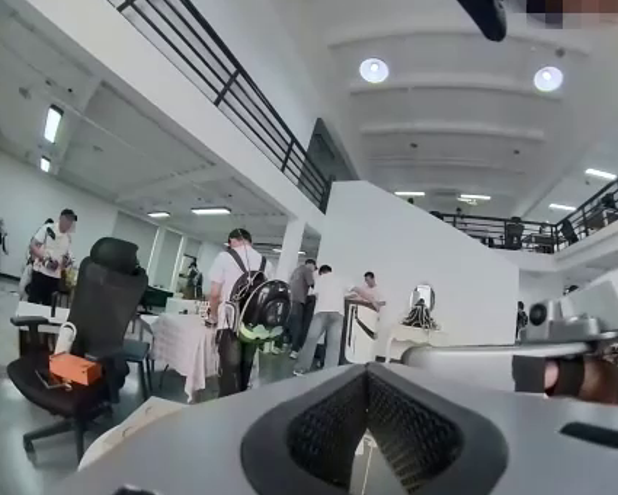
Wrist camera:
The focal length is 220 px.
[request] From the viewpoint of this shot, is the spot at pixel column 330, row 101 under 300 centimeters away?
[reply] No
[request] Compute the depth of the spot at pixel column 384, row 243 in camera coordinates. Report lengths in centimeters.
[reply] Roughly 390.0 centimeters.
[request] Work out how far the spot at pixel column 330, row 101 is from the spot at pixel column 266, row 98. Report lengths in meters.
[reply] Approximately 1.991 meters.
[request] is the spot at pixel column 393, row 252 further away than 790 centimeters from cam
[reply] No
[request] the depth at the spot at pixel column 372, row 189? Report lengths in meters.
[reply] About 4.381 meters from the camera.
